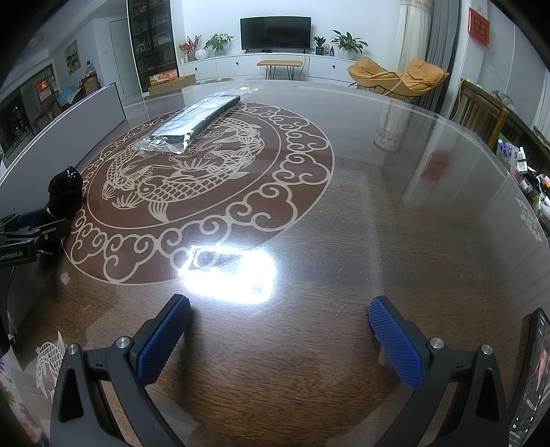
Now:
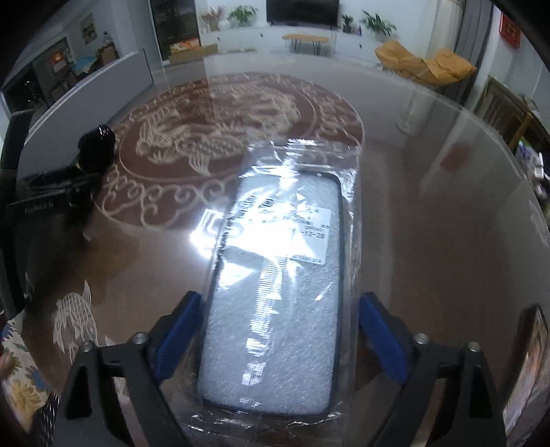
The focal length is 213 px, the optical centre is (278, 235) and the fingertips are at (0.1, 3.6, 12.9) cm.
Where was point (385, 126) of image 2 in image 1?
[359, 147]
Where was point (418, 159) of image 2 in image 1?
[399, 174]
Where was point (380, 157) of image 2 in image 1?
[360, 177]
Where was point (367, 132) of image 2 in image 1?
[340, 155]
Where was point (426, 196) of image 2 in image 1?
[409, 208]
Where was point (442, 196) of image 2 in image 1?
[426, 205]
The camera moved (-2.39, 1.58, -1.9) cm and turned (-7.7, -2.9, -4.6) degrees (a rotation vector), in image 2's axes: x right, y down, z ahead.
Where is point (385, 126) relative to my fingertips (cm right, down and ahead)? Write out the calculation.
Same point in image 1: (359, 147)
Lens distortion: too large to triangulate
Estimated depth ≈ 24.2 cm
Right of the camera ≈ 14.9 cm
Down from the camera ≈ -15.2 cm
From the fingertips = (right, down, depth) - fingertips = (14.9, -15.2, 24.2) - (0.1, 3.6, 12.9) = (14.8, -18.8, 11.3) cm
Would the fingertips close on that exact spot? no
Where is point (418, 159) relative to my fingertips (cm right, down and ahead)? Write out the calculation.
Same point in image 1: (399, 174)
Lens distortion: too large to triangulate
Estimated depth ≈ 21.0 cm
Right of the camera ≈ 17.4 cm
Down from the camera ≈ -9.4 cm
From the fingertips = (right, down, depth) - fingertips = (17.4, -9.4, 21.0) - (0.1, 3.6, 12.9) = (17.3, -13.0, 8.1) cm
Would the fingertips close on that exact spot? no
